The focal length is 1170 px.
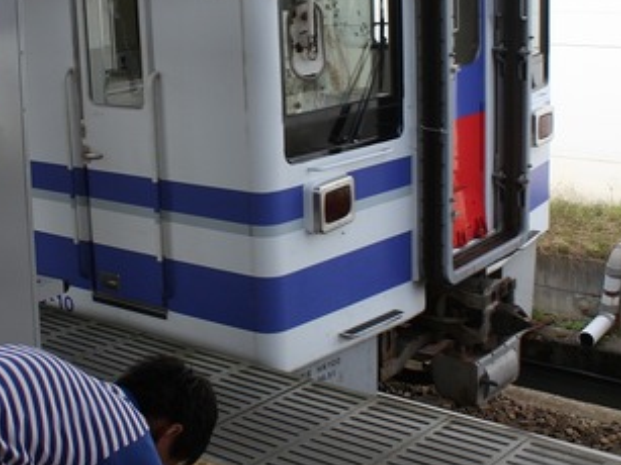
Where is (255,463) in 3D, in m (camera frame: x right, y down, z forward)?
(-0.20, 0.82, 4.21)

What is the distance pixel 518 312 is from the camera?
5595mm

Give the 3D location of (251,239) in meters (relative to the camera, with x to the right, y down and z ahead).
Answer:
(-0.22, 0.03, 4.35)

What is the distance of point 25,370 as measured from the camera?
96.0 inches

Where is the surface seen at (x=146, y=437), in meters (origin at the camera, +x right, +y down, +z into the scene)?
(-0.34, 0.43, 2.47)

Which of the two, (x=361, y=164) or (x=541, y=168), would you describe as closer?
(x=361, y=164)

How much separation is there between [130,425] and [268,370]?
2.65 m

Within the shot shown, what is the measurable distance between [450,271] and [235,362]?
1028 mm

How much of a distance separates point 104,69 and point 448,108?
1.44m

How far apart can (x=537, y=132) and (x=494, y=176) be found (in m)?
0.39

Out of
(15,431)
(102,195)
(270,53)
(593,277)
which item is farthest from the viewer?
(593,277)

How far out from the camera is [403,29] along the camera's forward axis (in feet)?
15.3

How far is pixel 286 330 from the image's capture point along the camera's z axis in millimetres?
4424

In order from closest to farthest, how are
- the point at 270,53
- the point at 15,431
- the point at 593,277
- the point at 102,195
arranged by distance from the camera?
the point at 15,431, the point at 270,53, the point at 102,195, the point at 593,277

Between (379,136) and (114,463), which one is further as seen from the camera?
(379,136)

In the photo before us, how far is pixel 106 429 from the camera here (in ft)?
7.92

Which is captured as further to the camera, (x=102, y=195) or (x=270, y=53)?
(x=102, y=195)

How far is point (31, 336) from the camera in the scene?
3.86m

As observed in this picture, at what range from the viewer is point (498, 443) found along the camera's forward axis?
4.40m

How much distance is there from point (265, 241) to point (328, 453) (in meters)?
0.80

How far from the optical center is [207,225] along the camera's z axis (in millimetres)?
4541

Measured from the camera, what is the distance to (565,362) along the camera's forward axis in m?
8.27

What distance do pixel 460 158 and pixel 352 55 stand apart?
34.2 inches
